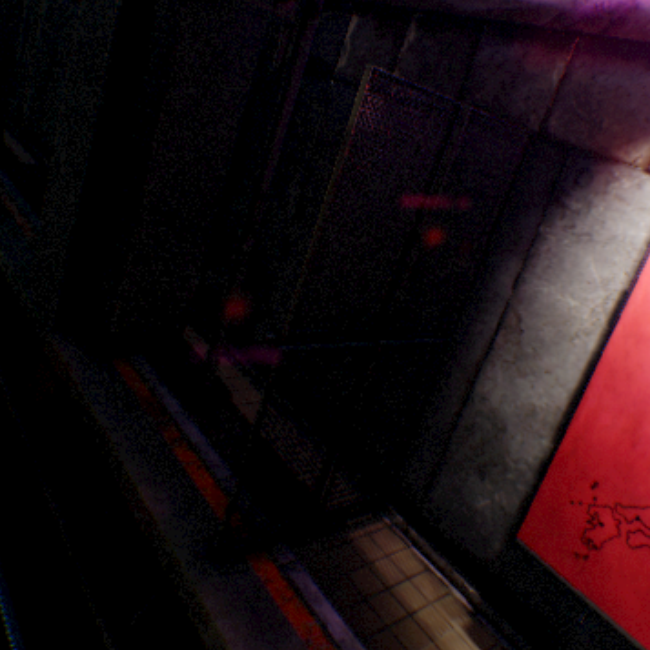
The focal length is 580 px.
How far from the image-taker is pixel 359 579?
21.2 feet

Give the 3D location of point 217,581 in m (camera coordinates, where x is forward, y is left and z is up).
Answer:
(5.91, 1.00, -2.41)

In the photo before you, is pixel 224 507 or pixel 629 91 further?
pixel 224 507

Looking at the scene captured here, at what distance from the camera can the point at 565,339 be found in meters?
5.82

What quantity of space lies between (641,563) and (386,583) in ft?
8.88

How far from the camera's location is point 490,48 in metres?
6.28

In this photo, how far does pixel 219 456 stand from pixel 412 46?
5774 millimetres

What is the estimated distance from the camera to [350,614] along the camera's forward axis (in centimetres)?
601

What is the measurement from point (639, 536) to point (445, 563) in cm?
261

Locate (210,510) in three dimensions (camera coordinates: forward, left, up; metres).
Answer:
(6.73, 1.24, -2.00)

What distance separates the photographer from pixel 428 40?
692 centimetres

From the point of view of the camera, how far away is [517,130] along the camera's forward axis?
5710mm

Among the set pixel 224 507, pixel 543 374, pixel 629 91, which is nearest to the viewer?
pixel 629 91

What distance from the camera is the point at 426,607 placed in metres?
6.38

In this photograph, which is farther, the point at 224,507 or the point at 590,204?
the point at 224,507

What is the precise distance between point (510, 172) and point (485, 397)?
250 centimetres

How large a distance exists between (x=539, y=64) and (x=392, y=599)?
582cm

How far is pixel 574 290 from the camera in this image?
5719 mm

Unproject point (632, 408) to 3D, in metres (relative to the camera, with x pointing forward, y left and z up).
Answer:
(4.72, -2.52, -0.66)

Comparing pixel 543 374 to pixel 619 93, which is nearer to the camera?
pixel 619 93

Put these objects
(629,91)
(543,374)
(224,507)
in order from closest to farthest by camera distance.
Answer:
(629,91)
(543,374)
(224,507)

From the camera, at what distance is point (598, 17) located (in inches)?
205

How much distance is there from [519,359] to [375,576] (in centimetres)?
280
